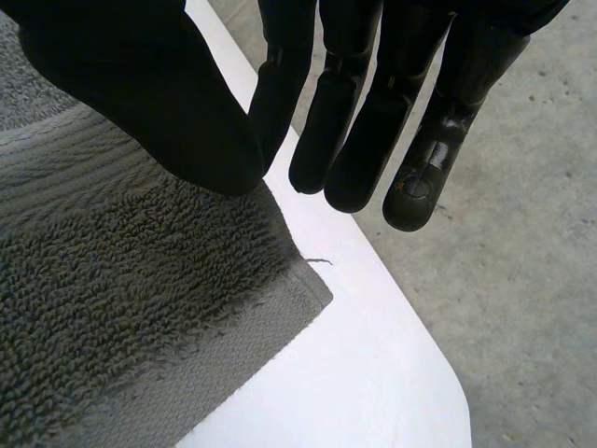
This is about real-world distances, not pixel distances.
point-to-point distance the spot at pixel [541, 208]–the spot at pixel [564, 195]: 3 centimetres.
nearer to lens (the spot at pixel [260, 48] / the spot at pixel [470, 177]): The spot at pixel [470, 177].
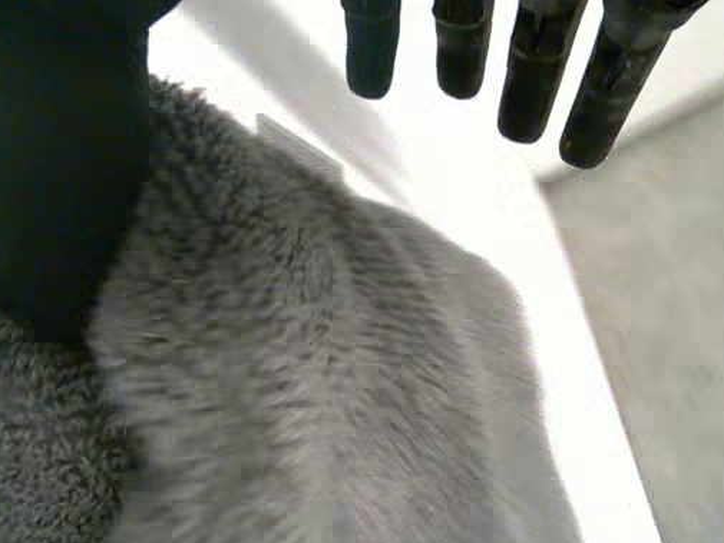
point-to-point distance the spot at pixel [658, 207]–the spot at pixel [657, 399]: 26 centimetres.
nearer to lens (the spot at pixel [657, 399] / the spot at pixel [637, 208]): The spot at pixel [657, 399].
